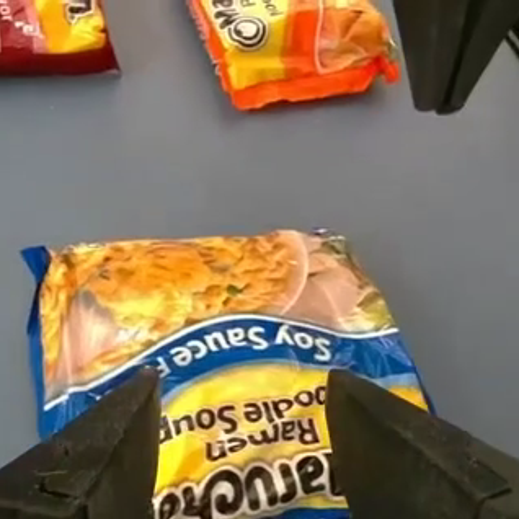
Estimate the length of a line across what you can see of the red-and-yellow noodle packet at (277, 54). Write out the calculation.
True span ≈ 10.2 cm
Edges: (211, 54), (392, 54)
Apparent span = 392 - 211 = 181 px
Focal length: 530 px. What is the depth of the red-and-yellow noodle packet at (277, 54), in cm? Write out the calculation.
Distance from the camera = focal length * true span / apparent span = 530 * 10.2 / 181 = 29.9 cm
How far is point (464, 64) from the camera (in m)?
0.148
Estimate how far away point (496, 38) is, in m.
0.146
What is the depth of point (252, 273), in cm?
18.5
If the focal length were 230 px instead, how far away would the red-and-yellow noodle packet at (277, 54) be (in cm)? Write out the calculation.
Distance from the camera = focal length * true span / apparent span = 230 * 10.2 / 181 = 13.0 cm
